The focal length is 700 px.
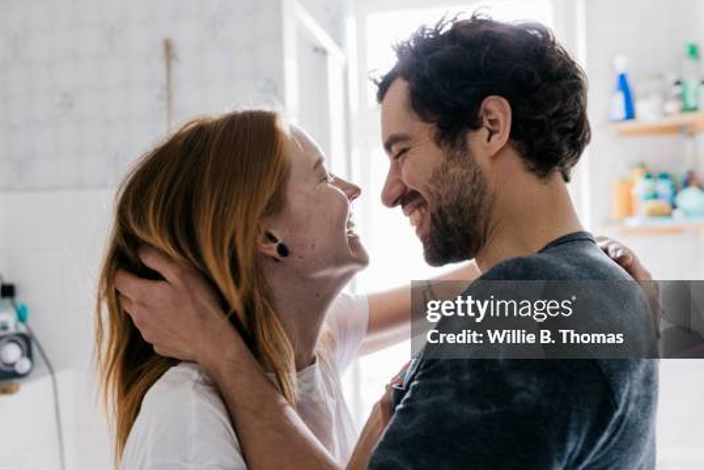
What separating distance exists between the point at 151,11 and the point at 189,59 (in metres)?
0.18

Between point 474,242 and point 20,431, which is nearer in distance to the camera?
point 474,242

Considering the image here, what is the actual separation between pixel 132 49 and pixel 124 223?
3.67 ft

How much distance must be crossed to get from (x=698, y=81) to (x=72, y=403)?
2.44 metres

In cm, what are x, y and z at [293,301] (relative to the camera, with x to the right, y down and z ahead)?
(-9, 11, 114)

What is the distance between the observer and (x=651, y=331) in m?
0.86

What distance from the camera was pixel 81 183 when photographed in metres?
2.02

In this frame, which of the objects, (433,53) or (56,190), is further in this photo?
(56,190)

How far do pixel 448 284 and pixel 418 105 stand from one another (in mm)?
579

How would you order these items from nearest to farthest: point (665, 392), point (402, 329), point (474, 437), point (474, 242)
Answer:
point (474, 437) → point (474, 242) → point (402, 329) → point (665, 392)

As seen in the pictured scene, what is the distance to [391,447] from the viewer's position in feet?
2.54

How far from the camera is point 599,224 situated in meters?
2.92

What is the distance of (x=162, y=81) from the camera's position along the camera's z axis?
196cm

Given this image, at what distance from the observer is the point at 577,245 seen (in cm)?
88

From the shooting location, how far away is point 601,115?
9.60ft

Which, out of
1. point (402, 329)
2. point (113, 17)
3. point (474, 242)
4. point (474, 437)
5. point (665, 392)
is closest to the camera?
point (474, 437)

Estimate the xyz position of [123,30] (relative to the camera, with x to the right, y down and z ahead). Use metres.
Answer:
(-0.65, -0.58, 1.98)

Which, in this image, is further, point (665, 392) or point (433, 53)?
point (665, 392)

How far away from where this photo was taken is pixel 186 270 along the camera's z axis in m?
1.00

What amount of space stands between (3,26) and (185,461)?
170cm

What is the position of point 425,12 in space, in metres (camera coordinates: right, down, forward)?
(0.35, -1.05, 3.32)

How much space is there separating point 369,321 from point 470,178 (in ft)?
1.93

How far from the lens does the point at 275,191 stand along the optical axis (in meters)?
1.05
